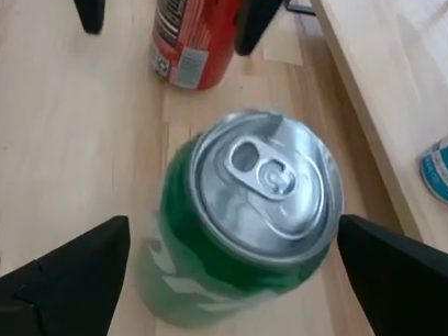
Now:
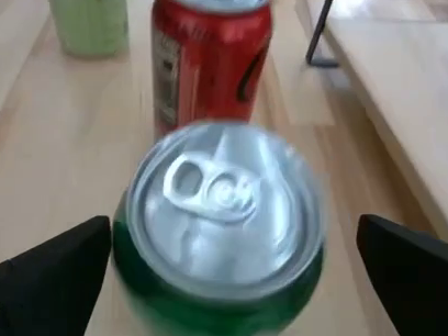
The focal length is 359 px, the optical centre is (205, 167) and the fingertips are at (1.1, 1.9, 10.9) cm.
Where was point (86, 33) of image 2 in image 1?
out of view
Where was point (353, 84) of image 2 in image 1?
[324, 32]
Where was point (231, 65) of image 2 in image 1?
out of view
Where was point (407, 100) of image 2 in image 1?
[367, 50]
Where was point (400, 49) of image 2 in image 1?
[365, 5]
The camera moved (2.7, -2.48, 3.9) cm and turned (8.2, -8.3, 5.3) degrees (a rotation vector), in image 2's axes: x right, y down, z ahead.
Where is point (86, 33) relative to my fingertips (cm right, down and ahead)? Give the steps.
Match in image 1: out of view, so can't triangulate
Depth by eye ≈ 30.4 cm
Right of the camera = (x − centre x) × depth / focal length = (86 − 205) × 30.4 / 359 = -10.1 cm
Down from the camera = (y − centre y) × depth / focal length = (33 − 167) × 30.4 / 359 = -11.3 cm
Offset = (right, down, depth) − fingertips = (-10.1, -11.3, 30.4) − (1.1, 1.9, 10.9) = (-11.2, -13.2, 19.5) cm
Would the fingertips close on that exact spot? no
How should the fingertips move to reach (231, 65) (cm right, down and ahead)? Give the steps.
Match in image 1: out of view, so can't triangulate
Depth by eye ≈ 17.8 cm
Right of the camera = (x − centre x) × depth / focal length = (231 − 205) × 17.8 / 359 = 1.3 cm
Down from the camera = (y − centre y) × depth / focal length = (65 − 167) × 17.8 / 359 = -5.1 cm
Offset = (right, down, depth) − fingertips = (1.3, -5.1, 17.8) − (1.1, 1.9, 10.9) = (0.2, -7.0, 6.9) cm
Would the fingertips close on that exact spot? no
